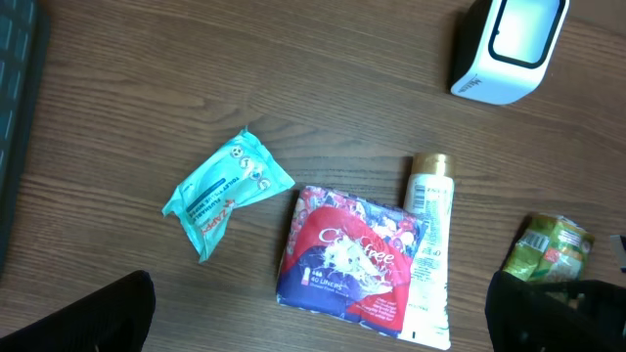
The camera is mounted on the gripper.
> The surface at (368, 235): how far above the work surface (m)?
Roughly 0.067m
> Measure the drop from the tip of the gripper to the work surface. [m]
Roughly 0.267m
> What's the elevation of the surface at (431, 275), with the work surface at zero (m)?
Roughly 0.049m
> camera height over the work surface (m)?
Roughly 0.364m
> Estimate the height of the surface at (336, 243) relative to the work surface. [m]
Roughly 0.065m
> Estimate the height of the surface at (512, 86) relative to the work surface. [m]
Roughly 0.049m
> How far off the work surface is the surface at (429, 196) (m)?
Roughly 0.048m
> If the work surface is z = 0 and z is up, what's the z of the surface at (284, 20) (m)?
Roughly 0.000m
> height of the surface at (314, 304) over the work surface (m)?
Roughly 0.056m
